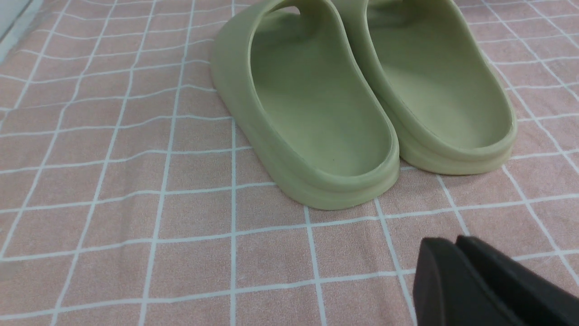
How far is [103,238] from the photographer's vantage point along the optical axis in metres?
0.255

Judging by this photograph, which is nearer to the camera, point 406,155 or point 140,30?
point 406,155

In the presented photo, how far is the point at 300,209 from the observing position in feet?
0.872

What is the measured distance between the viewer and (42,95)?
0.366 m

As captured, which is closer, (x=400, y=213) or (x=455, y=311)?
(x=455, y=311)

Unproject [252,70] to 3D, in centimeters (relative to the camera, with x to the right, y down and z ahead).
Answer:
(-3.4, -8.4, 35.3)

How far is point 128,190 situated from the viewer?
282mm

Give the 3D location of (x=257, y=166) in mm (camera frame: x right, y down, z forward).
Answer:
(-25, -1, 294)

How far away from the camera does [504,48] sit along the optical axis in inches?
15.42

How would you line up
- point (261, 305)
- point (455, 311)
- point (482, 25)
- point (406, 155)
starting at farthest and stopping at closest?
point (482, 25), point (406, 155), point (261, 305), point (455, 311)

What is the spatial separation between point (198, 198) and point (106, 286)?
7.6 centimetres

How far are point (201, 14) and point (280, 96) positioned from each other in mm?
195

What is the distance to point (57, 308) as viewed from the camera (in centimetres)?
22.4

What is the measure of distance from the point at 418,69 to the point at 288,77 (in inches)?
4.25

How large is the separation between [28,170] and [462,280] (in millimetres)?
309

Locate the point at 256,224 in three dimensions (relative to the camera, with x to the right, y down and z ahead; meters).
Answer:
(-0.023, 0.036, 0.259)

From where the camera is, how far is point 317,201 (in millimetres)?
261

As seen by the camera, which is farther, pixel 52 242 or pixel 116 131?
pixel 116 131

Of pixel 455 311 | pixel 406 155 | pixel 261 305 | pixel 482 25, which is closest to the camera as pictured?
pixel 455 311

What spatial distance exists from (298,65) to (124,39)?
20.0 cm

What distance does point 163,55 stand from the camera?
0.401 metres

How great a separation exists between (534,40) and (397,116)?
0.727 ft

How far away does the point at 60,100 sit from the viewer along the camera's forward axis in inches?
14.14
